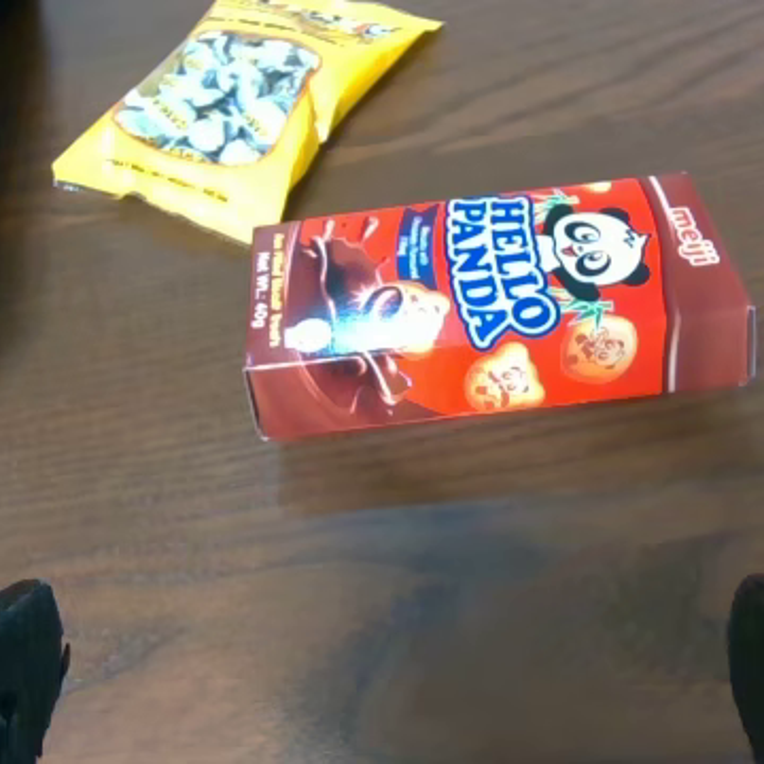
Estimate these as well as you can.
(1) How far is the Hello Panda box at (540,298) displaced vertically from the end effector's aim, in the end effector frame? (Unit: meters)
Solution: up: 0.012 meters
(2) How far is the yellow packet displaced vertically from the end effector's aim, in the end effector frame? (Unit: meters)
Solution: up: 0.042 meters
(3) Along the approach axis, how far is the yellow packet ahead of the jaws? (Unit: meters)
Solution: around 0.221 meters
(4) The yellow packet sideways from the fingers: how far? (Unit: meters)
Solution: left: 0.074 meters
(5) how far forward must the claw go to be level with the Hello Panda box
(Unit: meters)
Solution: around 0.112 meters
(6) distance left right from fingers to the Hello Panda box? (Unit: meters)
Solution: right: 0.043 meters
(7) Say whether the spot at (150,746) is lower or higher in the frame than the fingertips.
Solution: lower
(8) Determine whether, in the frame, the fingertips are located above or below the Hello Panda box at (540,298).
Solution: below
